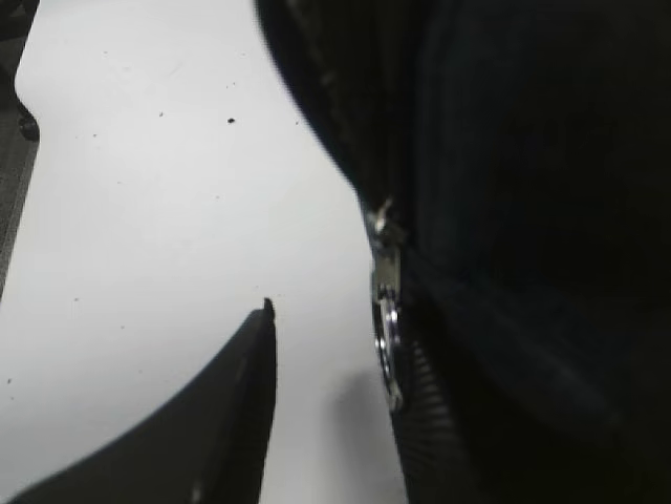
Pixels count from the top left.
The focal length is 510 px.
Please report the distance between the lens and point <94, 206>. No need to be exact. 23 centimeters
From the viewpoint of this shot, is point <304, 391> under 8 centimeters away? No
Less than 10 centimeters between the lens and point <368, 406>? No
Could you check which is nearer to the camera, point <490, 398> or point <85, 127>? Point <490, 398>
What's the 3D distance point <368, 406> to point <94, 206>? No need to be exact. 15 centimeters
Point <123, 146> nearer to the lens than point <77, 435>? No
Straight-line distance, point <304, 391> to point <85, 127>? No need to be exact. 18 centimeters
